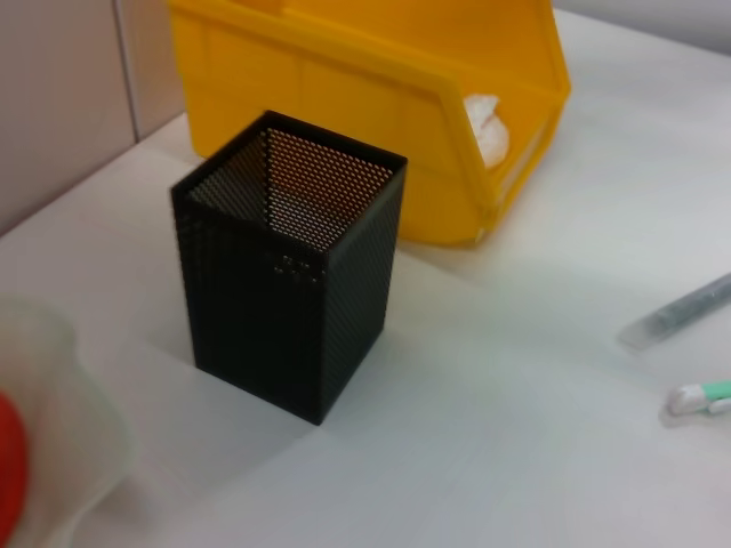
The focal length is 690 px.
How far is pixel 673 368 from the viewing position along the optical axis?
14.11 inches

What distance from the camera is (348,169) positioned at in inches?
12.03

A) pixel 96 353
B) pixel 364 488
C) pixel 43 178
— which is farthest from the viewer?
pixel 43 178

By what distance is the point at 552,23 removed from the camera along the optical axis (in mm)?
424

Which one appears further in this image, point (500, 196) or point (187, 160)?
point (187, 160)

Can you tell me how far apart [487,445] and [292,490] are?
3.55 inches

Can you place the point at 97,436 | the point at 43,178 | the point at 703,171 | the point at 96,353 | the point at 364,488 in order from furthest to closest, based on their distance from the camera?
the point at 703,171 > the point at 43,178 > the point at 96,353 > the point at 364,488 > the point at 97,436

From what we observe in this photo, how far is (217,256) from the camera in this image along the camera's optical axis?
27.5 cm

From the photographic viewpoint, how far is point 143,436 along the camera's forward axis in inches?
12.24

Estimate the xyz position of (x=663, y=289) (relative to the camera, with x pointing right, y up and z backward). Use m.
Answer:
(0.173, -0.007, -0.398)

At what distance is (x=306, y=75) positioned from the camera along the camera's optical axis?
0.37 meters

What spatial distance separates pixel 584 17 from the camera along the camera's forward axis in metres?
0.65

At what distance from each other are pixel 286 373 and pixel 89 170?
22.2cm

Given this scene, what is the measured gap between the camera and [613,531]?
0.29 meters

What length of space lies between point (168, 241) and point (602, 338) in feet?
0.81

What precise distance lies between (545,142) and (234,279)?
0.877ft

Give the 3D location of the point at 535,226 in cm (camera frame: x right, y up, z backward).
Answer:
(10.9, 3.1, -43.1)

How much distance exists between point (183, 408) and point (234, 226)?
108 mm

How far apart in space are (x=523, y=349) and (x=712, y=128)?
0.28 metres

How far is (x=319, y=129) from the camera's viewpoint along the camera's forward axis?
11.91 inches

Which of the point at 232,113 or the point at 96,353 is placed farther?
the point at 232,113

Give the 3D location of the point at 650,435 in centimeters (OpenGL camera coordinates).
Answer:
(13.7, -7.4, -32.8)

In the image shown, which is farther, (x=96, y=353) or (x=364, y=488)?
(x=96, y=353)
